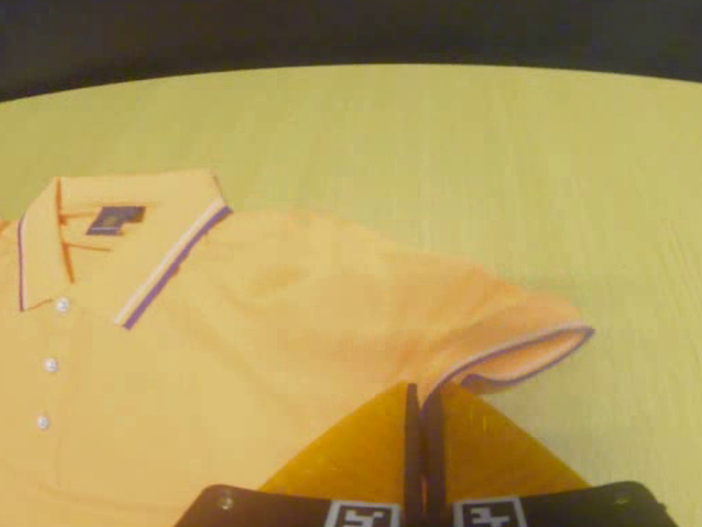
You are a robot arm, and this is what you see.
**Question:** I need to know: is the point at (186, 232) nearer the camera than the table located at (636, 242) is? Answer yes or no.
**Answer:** no

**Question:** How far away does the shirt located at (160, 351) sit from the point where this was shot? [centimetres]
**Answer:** Its depth is about 21.5 cm.

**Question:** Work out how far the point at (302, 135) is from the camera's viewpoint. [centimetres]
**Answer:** Estimated at 31.6 cm.

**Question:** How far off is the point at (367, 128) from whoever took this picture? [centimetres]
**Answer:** Roughly 31.1 cm from the viewpoint.

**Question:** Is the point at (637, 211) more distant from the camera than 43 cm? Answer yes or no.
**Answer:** no

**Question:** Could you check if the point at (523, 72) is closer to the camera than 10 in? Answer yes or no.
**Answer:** no

